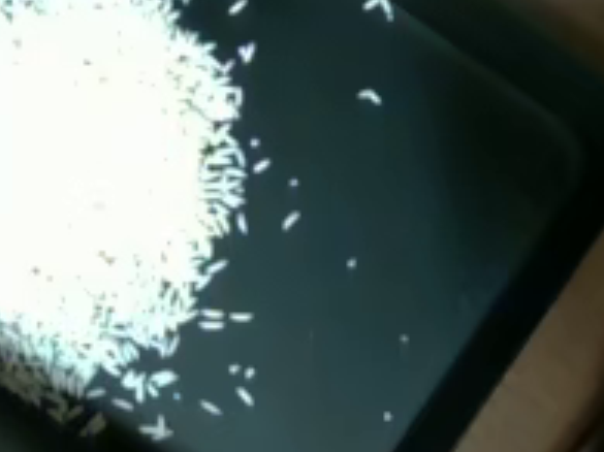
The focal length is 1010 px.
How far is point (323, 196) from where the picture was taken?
Roughly 325 mm from the viewpoint.

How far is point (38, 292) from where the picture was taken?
Roughly 329 mm from the viewpoint.

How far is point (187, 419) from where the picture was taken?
Roughly 323 mm from the viewpoint.

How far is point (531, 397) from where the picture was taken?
Roughly 316 mm from the viewpoint.

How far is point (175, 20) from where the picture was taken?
Roughly 332 mm from the viewpoint.

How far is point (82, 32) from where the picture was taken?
Roughly 334 mm from the viewpoint.

